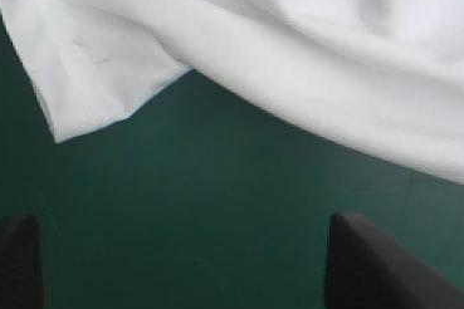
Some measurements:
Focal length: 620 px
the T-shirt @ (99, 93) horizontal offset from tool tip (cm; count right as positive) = -2.9
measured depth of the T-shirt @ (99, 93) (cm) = 23.0
